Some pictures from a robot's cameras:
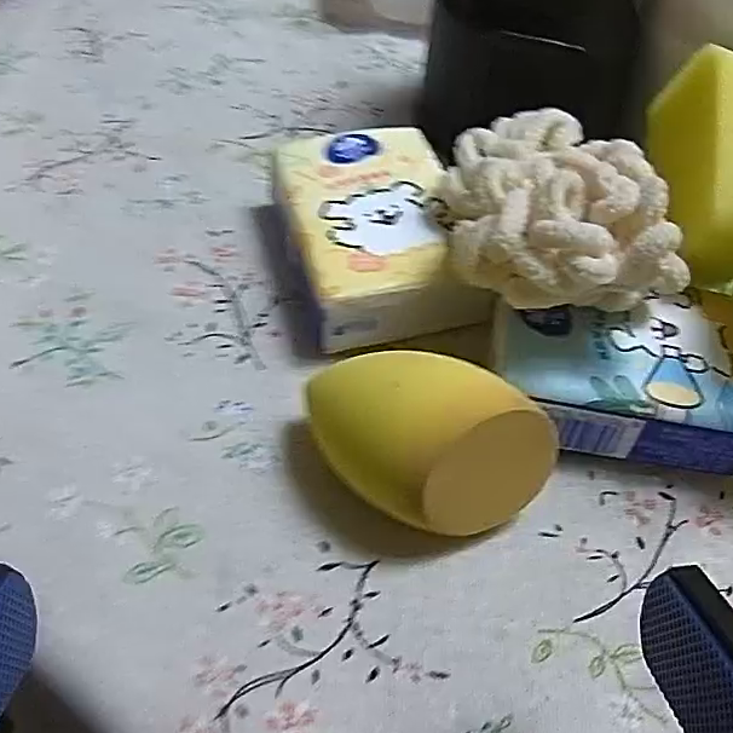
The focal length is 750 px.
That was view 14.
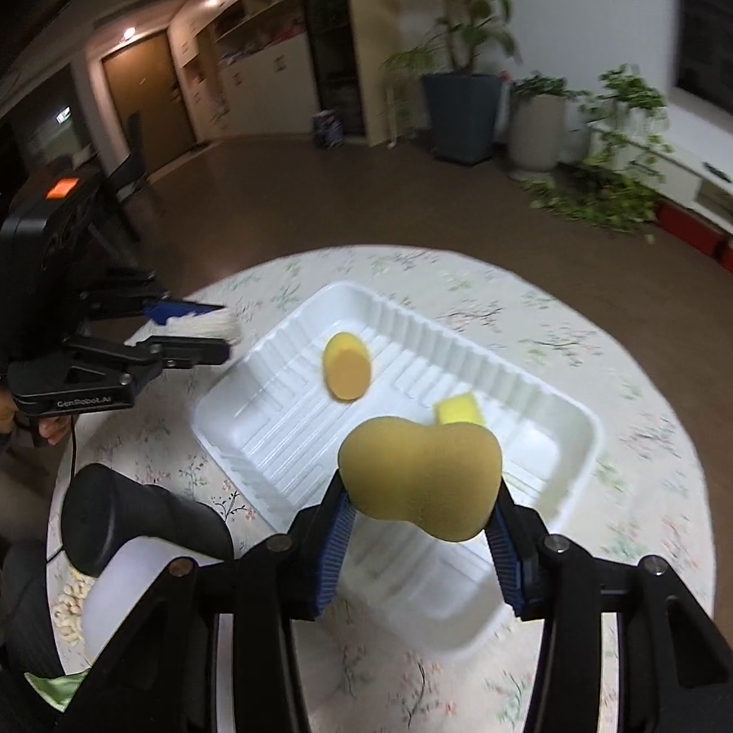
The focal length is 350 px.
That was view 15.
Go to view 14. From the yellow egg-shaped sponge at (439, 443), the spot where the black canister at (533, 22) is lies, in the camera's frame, 4.6 cm to the right, 13.2 cm up and 7.9 cm forward.
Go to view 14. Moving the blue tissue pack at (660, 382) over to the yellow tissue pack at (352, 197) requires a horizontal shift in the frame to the left.
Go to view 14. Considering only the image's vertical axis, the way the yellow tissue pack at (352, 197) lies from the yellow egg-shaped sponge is up.
